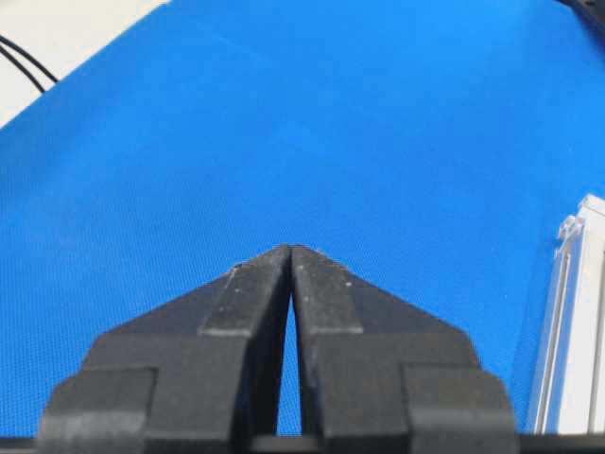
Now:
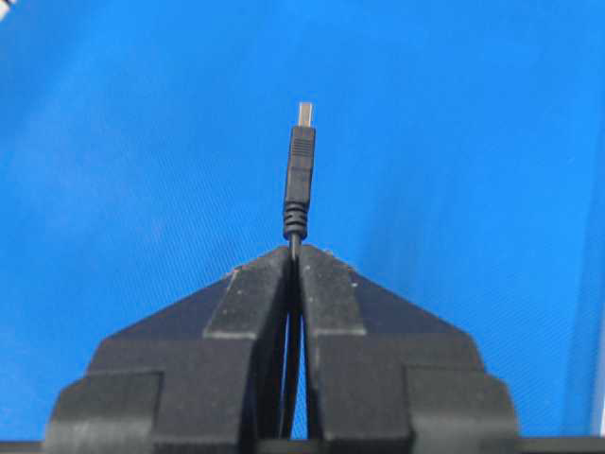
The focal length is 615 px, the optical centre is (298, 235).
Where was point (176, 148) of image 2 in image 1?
[168, 230]
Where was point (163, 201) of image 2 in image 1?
[149, 273]
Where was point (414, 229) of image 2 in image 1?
hidden
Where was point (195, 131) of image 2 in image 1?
[187, 219]
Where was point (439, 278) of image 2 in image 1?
hidden
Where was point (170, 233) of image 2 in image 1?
[151, 301]
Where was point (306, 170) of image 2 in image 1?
hidden
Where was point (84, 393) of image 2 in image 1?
on the gripper
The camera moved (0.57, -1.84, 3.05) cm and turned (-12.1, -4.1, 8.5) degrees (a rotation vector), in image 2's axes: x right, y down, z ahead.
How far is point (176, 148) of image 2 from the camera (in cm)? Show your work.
In image 1: (168, 230)
Lens distortion: small
Corrected for the turn = (168, 230) rotated by (12.1, 4.1, -8.5) degrees = (202, 116)
Shift in y = 116 - 148 = -32 px
Pixels from centre = 116 - 235 = -119 px
Depth = (focal length · move down - pixels from centre · move ahead) / shift = (615 · (-1.84) - (-119) · 3.05) / (-32) = (-1131.6 - (-362.95)) / (-32) = -768.65 / (-32) = 24.0 cm
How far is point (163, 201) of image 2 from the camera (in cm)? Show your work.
In image 1: (149, 273)
Lens distortion: small
Corrected for the turn = (149, 273) rotated by (12.1, 4.1, -8.5) degrees = (192, 162)
Shift in y = 162 - 201 = -39 px
Pixels from centre = 162 - 235 = -73 px
Depth = (focal length · move down - pixels from centre · move ahead) / shift = (615 · (-1.84) - (-73) · 3.05) / (-39) = (-1131.6 - (-222.65)) / (-39) = -908.95 / (-39) = 23.3 cm
